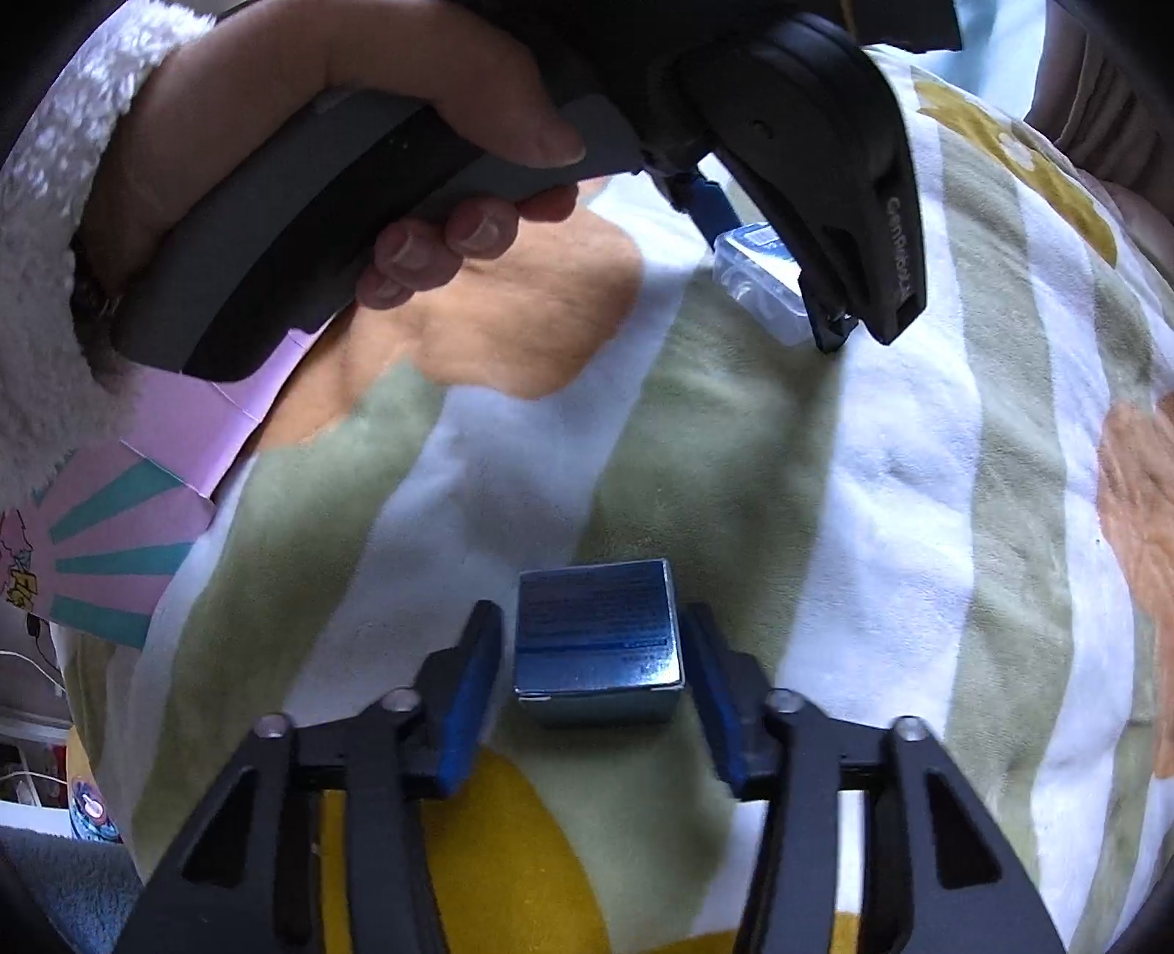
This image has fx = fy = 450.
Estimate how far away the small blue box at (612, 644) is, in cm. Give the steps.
True size ≈ 3.8 cm
Edges: (514, 654), (679, 638)
Size in pixels = sqrt((679 - 514)^2 + (654 - 638)^2) = 166 px
Distance from the camera = focal length * true size / size in pixels = 450 * 3.8 / 166 = 10.3 cm
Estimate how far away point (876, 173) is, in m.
0.05
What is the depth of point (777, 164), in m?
0.07
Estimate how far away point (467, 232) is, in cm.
8.2
